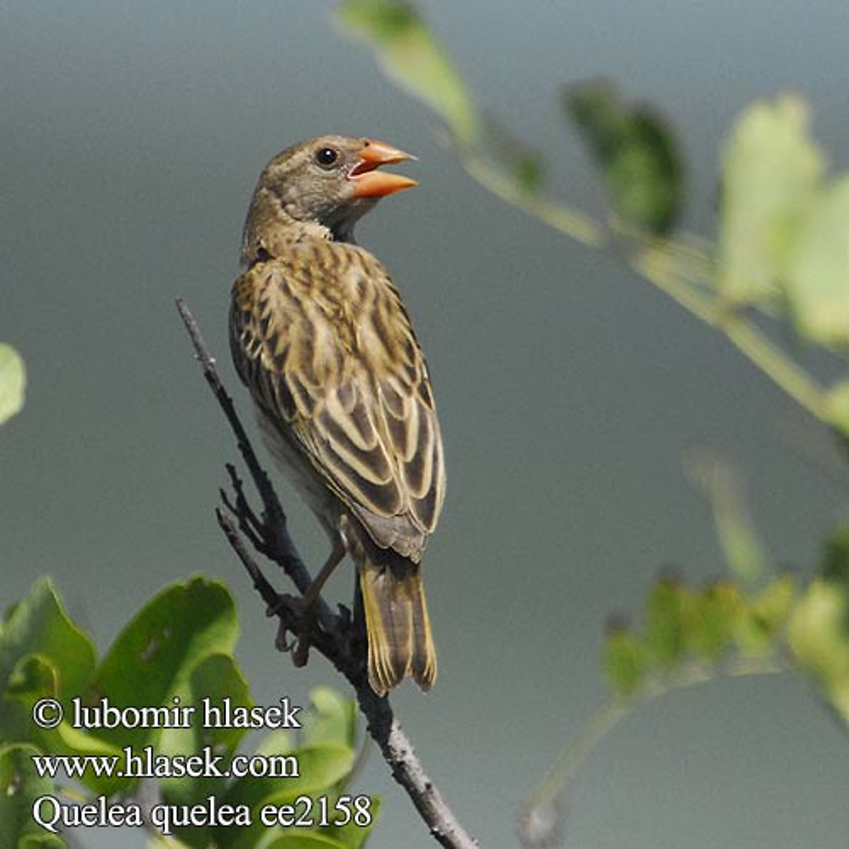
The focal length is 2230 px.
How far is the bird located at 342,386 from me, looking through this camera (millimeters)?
434 millimeters
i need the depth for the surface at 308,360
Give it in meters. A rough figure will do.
0.44 meters
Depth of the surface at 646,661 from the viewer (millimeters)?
221 millimeters
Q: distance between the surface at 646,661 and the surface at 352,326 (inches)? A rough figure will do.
9 inches
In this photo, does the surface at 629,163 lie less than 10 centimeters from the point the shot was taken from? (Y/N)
N
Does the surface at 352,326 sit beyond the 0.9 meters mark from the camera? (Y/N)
N
